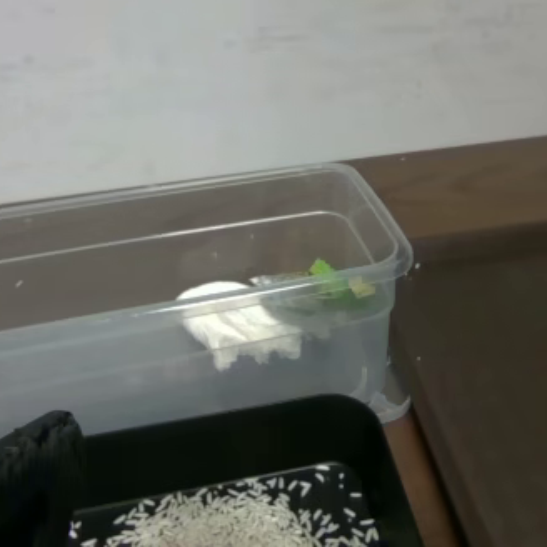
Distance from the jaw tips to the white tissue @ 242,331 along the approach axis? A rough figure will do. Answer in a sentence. The approach depth from the fingertips to the white tissue @ 242,331 is about 6 in.
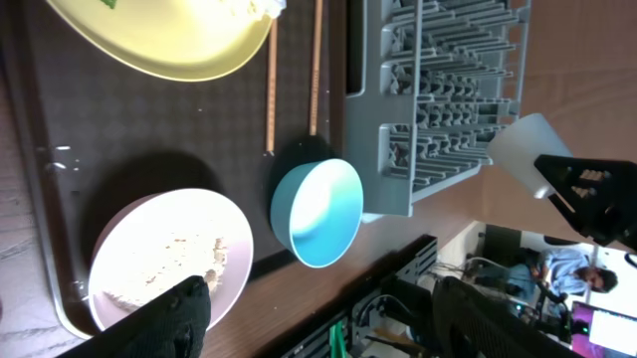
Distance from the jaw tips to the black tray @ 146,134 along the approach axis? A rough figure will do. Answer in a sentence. The approach depth from the fingertips to the black tray @ 146,134 is about 6 in.
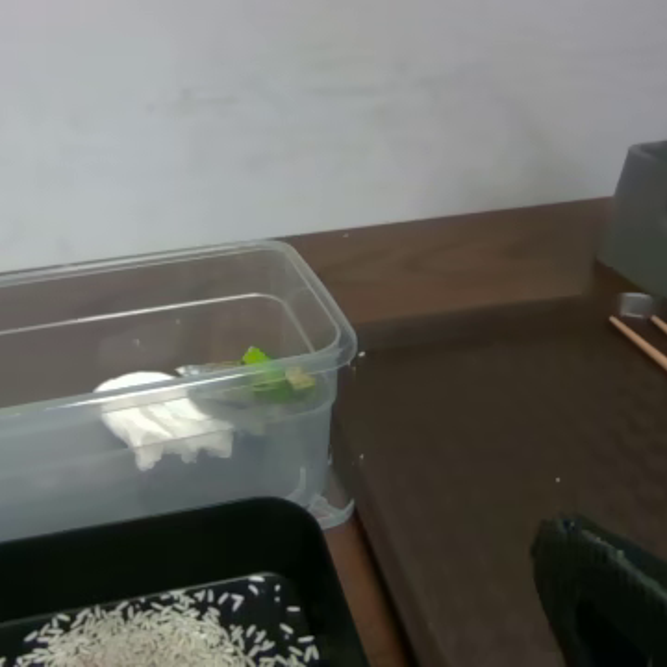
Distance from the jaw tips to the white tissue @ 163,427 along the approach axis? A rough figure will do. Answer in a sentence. The approach depth from the fingertips to the white tissue @ 163,427 is about 6 in.
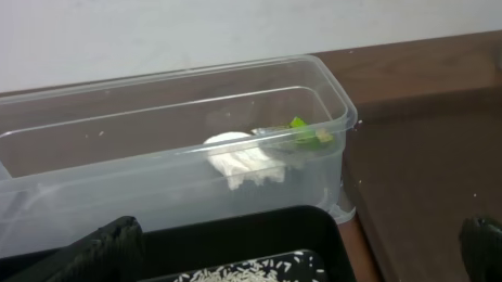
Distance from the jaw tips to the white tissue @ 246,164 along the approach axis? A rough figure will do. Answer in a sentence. The approach depth from the fingertips to the white tissue @ 246,164 is about 6 in.
